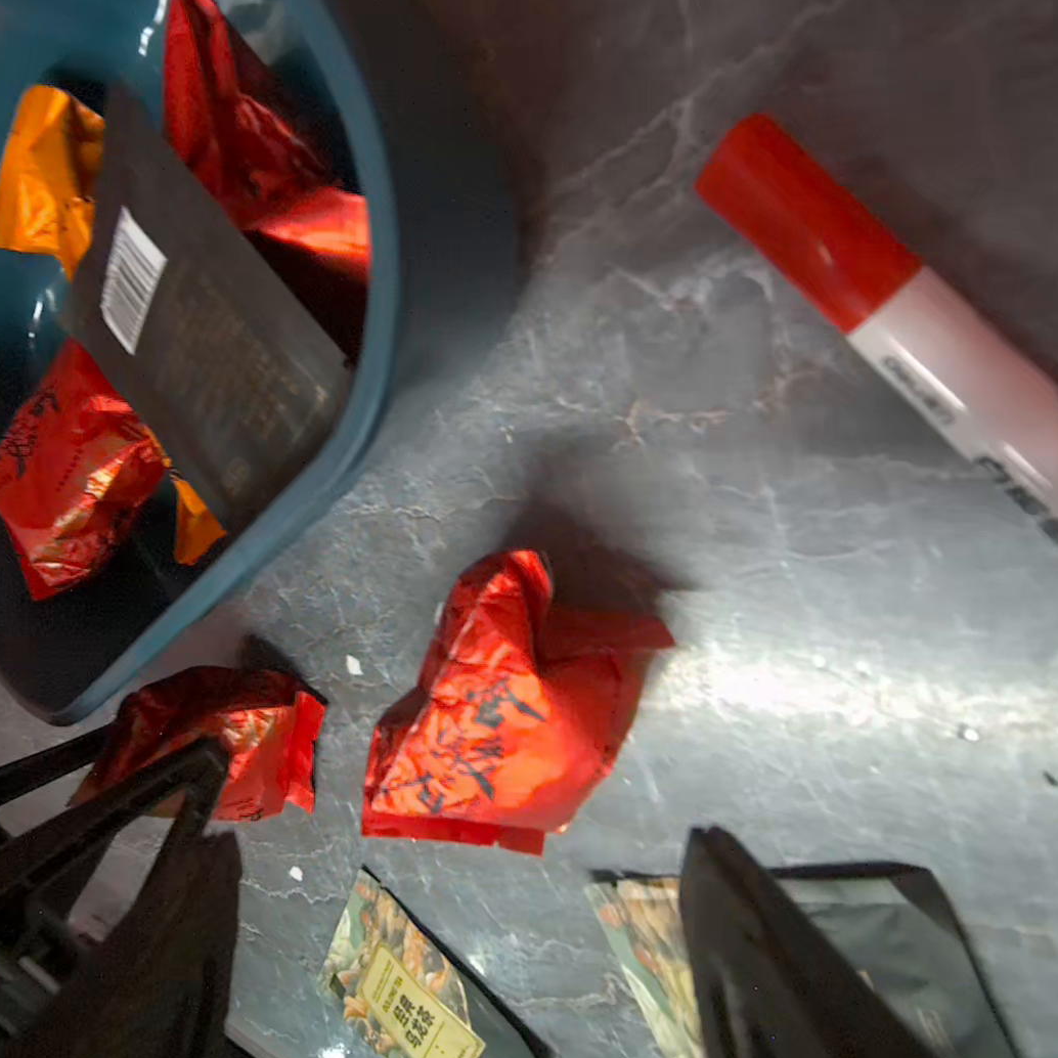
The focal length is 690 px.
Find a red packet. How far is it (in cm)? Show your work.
Position in the image: (494, 750)
Edge pixels: (419, 676), (603, 778)
Span in pixels = sqrt((603 - 419)^2 + (778 - 676)^2) = 210 px
Actual span ≈ 4.6 cm
Distance = focal length * actual span / span in pixels = 690 * 4.6 / 210 = 15.1 cm
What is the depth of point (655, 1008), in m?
0.199
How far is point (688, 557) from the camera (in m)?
0.160
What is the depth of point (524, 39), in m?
0.150
